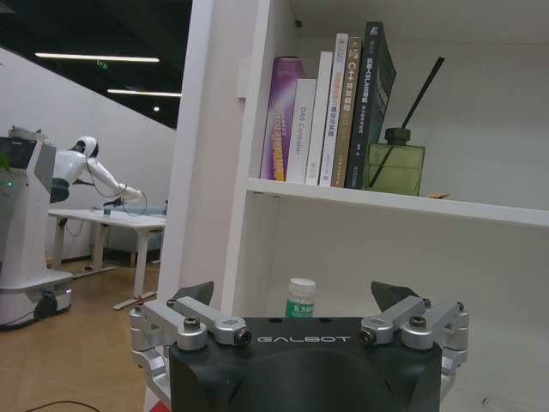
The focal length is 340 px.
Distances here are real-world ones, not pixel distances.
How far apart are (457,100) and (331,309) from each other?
0.483 m

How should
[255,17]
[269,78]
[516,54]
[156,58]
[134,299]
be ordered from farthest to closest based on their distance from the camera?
[156,58] > [134,299] > [255,17] > [516,54] > [269,78]

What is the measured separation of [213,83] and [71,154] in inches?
95.06

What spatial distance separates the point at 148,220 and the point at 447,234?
321.9 centimetres

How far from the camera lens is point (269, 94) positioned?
1.786ft

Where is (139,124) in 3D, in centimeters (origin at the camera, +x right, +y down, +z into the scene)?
(-203.8, -128.9, 507.7)

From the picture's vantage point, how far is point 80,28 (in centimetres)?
613.1

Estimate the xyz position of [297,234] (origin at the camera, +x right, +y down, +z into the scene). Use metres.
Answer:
(0.048, 0.053, 0.712)

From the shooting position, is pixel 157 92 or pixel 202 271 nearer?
pixel 202 271

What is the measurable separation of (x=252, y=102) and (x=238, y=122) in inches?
10.71

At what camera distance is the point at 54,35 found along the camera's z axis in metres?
5.930

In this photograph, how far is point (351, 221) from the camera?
689 millimetres

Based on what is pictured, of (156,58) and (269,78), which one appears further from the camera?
(156,58)

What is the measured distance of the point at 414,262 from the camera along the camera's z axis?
66.3cm

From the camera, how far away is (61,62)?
6.209 meters

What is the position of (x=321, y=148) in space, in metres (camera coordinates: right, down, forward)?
(0.072, -0.093, 0.520)

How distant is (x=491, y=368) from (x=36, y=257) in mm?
2704

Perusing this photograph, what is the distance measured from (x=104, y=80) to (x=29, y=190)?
14.592ft

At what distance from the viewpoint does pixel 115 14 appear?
4872mm

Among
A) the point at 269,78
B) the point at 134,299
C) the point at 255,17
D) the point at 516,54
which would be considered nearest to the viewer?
the point at 269,78

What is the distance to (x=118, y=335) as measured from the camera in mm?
2364

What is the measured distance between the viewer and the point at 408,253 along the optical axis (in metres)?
0.666

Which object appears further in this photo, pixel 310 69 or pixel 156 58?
pixel 156 58
